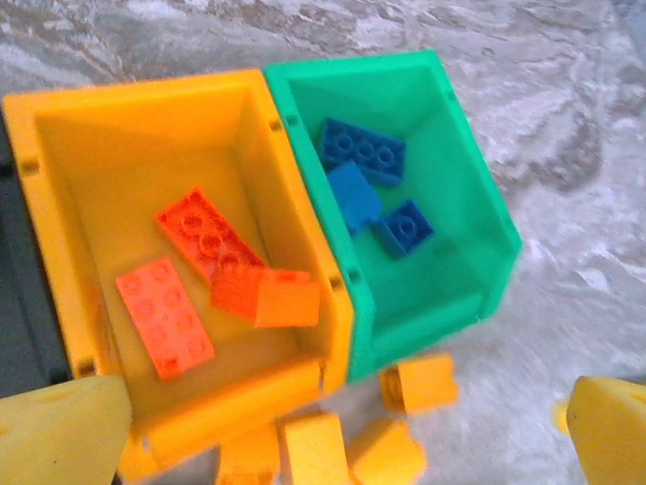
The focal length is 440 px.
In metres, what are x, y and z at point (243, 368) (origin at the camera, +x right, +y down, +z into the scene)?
(-0.047, 0.076, 0.269)

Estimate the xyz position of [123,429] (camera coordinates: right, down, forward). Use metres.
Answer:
(-0.042, 0.039, 0.095)

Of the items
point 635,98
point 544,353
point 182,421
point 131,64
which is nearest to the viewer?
point 182,421

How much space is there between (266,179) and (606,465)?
20.7 centimetres

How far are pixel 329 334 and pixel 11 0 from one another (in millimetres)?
288

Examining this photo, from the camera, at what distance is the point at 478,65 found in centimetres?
40.6

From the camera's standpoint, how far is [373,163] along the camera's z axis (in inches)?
12.43

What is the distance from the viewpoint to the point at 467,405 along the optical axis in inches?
12.38

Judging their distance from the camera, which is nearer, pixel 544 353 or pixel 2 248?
pixel 2 248

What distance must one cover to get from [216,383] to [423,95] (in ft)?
0.736

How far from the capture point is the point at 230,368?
266 millimetres

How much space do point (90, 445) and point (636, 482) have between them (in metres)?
0.097

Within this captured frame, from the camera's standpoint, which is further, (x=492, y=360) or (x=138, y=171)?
(x=492, y=360)

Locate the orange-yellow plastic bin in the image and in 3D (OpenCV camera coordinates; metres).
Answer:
[44,190], at (-0.117, -0.022, 0.188)

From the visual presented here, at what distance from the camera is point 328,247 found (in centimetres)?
22.4

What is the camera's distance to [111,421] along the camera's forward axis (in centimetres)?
9.0

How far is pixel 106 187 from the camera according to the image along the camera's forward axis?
0.883 feet

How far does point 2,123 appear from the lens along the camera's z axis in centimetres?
19.1

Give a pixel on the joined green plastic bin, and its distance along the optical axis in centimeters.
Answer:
(472, 190), 27.8 centimeters
